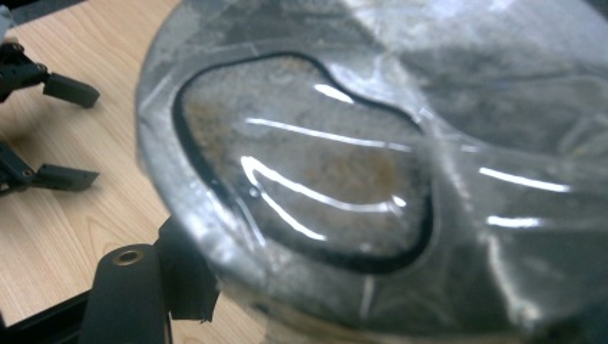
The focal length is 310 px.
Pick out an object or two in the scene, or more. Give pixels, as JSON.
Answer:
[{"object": "can", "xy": [373, 165]}]

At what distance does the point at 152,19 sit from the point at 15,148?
0.687 ft

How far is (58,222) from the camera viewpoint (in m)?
0.25

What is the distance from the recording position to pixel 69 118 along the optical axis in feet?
0.98

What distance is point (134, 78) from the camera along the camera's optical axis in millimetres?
328

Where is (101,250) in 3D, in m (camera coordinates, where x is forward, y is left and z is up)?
(0.239, 0.156, -0.060)

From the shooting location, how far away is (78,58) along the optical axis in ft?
1.11

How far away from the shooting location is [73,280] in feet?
0.74

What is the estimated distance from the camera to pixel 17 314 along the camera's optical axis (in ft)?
0.70

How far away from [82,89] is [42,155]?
0.07 metres

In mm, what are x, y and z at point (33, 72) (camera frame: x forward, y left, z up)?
(259, 225, 83)

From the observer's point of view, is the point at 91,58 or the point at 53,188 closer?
the point at 53,188

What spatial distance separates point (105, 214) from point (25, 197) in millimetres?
70

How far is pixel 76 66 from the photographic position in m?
0.33

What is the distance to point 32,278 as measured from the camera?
8.89 inches

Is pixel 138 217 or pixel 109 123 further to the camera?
pixel 109 123

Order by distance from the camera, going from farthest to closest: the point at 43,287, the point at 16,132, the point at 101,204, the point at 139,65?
the point at 139,65
the point at 16,132
the point at 101,204
the point at 43,287

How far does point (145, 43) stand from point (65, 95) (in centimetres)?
11.1
